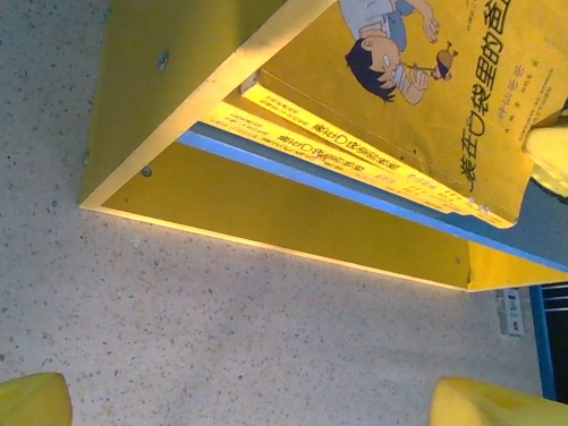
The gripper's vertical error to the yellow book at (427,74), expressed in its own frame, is 0.043 metres up.
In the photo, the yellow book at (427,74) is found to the right of the gripper.
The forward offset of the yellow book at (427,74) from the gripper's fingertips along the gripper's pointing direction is 0.192 metres.
